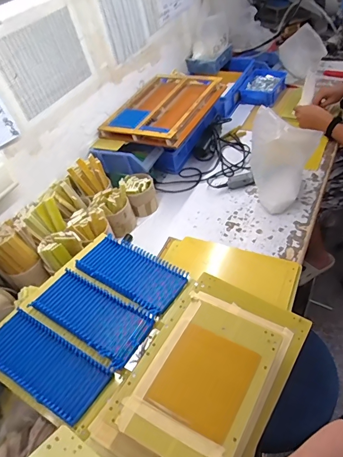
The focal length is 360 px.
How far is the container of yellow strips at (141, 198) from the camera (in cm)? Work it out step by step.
Edges: (127, 175), (149, 215)
Physical span: about 13.6 cm
Span in pixels = sqrt((149 - 127)^2 + (215 - 175)^2) = 46 px
Distance = focal length * physical span / span in pixels = 360 * 13.6 / 46 = 106.4 cm
